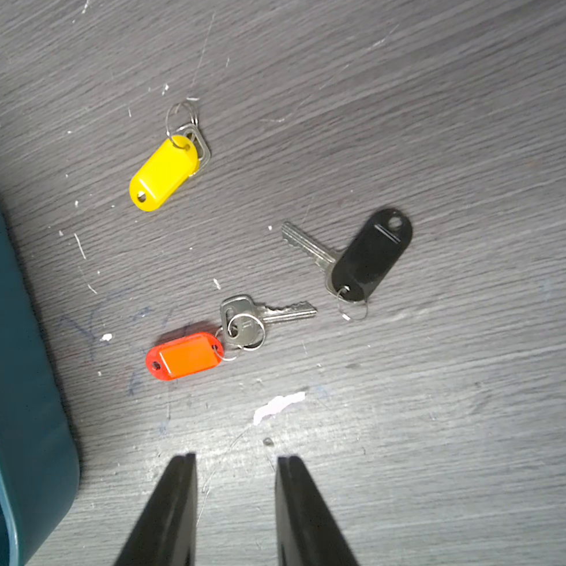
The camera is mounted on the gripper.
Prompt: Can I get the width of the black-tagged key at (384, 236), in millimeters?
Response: 23

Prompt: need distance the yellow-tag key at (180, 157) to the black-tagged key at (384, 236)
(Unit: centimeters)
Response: 11.6

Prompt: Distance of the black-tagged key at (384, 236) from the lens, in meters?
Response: 0.194

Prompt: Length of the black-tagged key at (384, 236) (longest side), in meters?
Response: 0.050

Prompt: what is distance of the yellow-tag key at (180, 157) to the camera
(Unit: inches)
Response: 8.5

